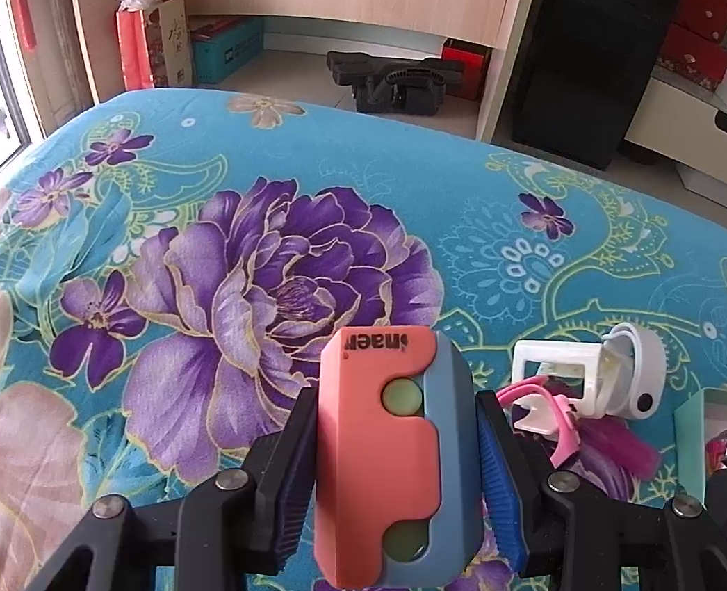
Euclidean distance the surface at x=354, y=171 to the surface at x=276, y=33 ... 151.3 cm
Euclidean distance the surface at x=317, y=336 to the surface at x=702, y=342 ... 27.0 cm
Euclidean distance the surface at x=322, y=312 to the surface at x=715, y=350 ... 28.3 cm
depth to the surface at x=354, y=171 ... 31.5 cm
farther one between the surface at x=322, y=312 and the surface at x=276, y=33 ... the surface at x=276, y=33
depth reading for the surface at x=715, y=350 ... 23.4 cm
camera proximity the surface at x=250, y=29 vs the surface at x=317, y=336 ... the surface at x=317, y=336
